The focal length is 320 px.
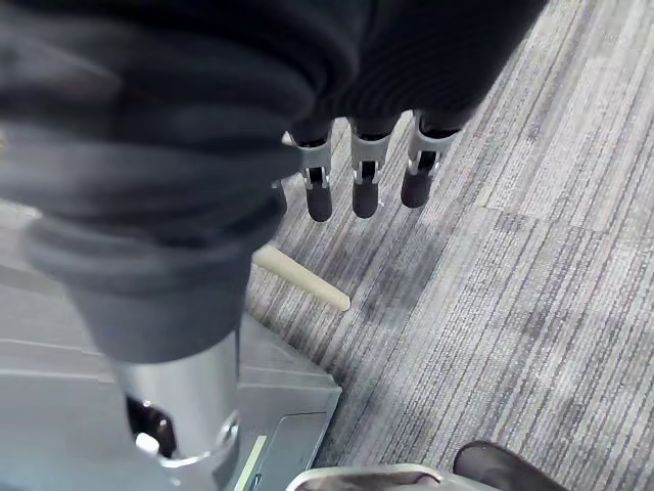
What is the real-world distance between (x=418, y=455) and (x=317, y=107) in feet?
1.375

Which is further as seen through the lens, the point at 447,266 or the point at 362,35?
the point at 447,266

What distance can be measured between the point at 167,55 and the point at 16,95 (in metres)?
0.020

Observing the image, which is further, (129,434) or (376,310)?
(376,310)

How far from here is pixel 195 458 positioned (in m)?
0.085

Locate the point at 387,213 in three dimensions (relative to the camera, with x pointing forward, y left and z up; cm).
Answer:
(52.0, -12.3, 7.7)

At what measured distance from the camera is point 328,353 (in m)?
0.486

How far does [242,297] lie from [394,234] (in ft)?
1.489

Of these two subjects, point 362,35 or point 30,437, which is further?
point 30,437

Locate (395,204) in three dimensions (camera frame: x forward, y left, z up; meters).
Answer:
(0.519, -0.136, 0.092)

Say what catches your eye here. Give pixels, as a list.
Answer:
- pale chair leg (301, 278)

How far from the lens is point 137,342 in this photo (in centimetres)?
6.3

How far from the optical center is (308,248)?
0.580 metres

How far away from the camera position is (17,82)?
40 mm

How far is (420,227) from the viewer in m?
0.481

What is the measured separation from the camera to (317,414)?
0.394 metres

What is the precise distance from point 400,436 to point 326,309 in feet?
0.653

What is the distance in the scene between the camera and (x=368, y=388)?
0.438m
